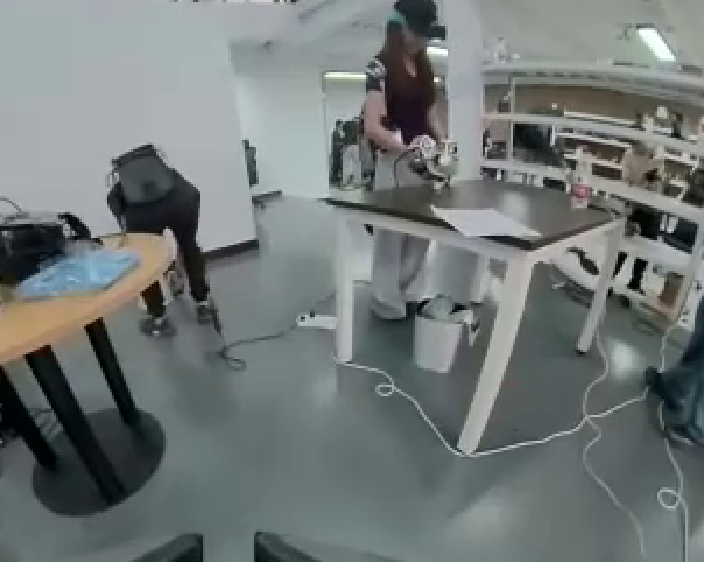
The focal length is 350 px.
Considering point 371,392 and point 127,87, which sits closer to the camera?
point 371,392

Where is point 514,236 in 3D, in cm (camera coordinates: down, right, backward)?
(-11.8, 40.8, -93.2)

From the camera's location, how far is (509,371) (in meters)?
1.701

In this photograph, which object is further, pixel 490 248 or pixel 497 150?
pixel 497 150

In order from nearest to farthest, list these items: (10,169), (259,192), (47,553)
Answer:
(47,553) → (10,169) → (259,192)

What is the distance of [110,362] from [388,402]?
1.144 meters

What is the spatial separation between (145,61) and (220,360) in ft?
8.309

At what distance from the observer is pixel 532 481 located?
1.116 meters

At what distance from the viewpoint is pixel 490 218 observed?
111.7cm

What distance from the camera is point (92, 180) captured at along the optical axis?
2287 mm

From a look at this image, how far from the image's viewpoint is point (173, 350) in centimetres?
175.5

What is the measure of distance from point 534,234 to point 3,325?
1.304 meters

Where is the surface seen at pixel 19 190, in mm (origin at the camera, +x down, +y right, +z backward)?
(-851, -2360, -1898)

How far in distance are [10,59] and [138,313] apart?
2224mm

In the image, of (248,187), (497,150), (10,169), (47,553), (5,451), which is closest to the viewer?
(47,553)

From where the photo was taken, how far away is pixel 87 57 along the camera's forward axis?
208.8 cm

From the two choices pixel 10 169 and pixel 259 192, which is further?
pixel 259 192

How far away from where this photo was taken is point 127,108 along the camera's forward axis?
2385 mm

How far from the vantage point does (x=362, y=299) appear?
237.8 cm

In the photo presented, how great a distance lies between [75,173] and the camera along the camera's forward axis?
218.7cm

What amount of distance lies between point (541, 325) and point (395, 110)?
56.11 inches

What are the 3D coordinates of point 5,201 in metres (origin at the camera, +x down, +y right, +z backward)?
(-0.754, -2.407, -1.795)

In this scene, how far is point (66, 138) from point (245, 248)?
74.55 inches
